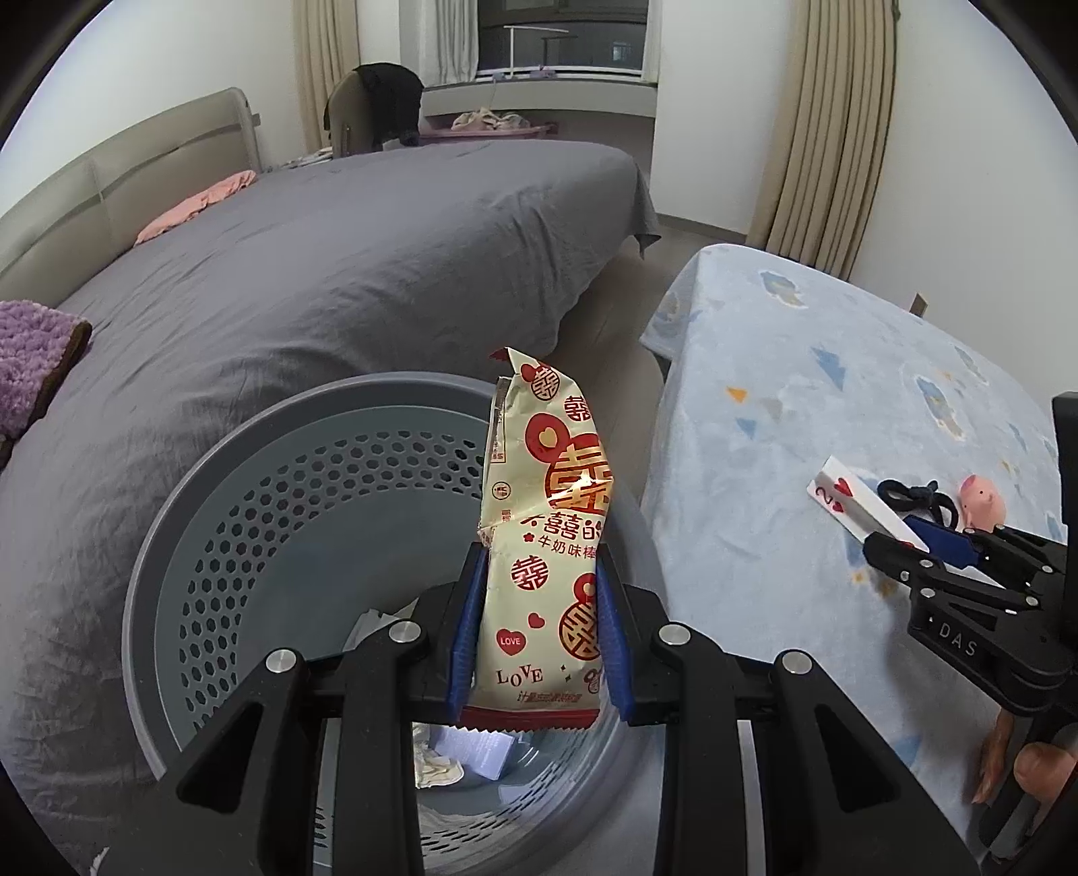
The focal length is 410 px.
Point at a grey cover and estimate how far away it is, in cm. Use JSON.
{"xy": [337, 270], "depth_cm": 33.6}
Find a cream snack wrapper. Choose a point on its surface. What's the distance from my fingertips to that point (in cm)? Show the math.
Where the fingertips would meet: pixel (539, 559), depth ≈ 13.1 cm
Cream snack wrapper: pixel (546, 540), depth ≈ 11.3 cm
Ahead = object depth − fingertip depth = 11.3 − 13.1 = -1.8 cm
Right of the fingertips ≈ 0.2 cm
Down from the fingertips ≈ -1.0 cm
Total distance = √(ahead² + right² + down²) = √((-1.8)² + 0.2² + (-1.0)²) = 2.1 cm
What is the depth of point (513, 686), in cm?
9.1
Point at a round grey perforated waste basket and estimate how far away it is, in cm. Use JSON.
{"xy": [223, 540], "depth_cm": 19.9}
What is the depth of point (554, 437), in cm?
13.1
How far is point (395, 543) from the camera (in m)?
0.312
